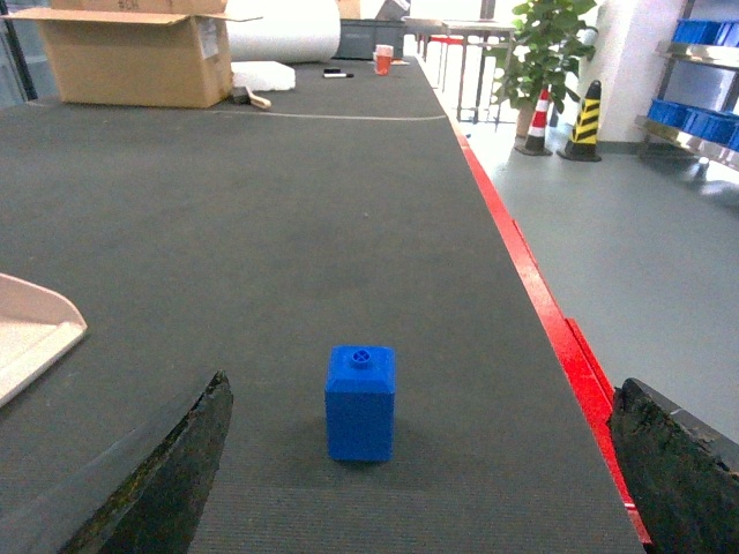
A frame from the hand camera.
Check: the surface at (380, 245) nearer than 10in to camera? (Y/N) N
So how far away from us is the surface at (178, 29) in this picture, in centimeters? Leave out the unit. 129.7
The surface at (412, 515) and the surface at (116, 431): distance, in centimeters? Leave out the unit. 23.0
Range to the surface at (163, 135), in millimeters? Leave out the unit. 1128
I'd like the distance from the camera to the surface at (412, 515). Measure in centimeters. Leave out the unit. 29.8
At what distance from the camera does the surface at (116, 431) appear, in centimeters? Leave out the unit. 34.9
